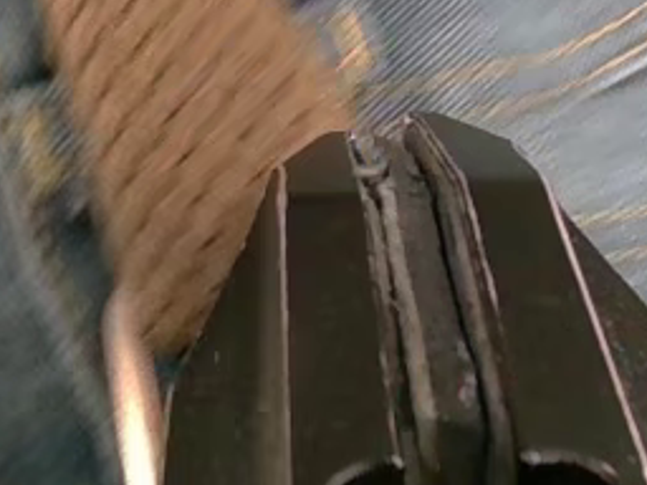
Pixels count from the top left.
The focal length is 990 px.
Query: I need to know if the surface at (x=514, y=478) is closer than 80 mm to the camera. Answer in JSON.
Result: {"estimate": true}
Query: Which of the surface at (x=34, y=463) and the surface at (x=271, y=183) is at the greater distance from the camera? Answer in JSON.
Result: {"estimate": "surface at (x=34, y=463)"}
Query: Depth reading at the surface at (x=524, y=251)? Give it in millimeters. Answer in JSON.
Result: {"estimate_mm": 69}
Query: Let me know the depth of the surface at (x=178, y=99). Give it in millimeters. Answer in JSON.
Result: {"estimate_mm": 104}
Query: Which is the far one, the surface at (x=592, y=183) or the surface at (x=163, y=334)? Answer in JSON.
Result: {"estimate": "surface at (x=592, y=183)"}
Query: I want to know how far the surface at (x=524, y=251) is from the surface at (x=34, y=463). Give it in millimeters. Answer in JSON.
Result: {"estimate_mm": 81}
Query: How far do you reckon the surface at (x=271, y=183) is from the surface at (x=514, y=478)? Give it in millimeters. Answer in JSON.
Result: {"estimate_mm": 29}
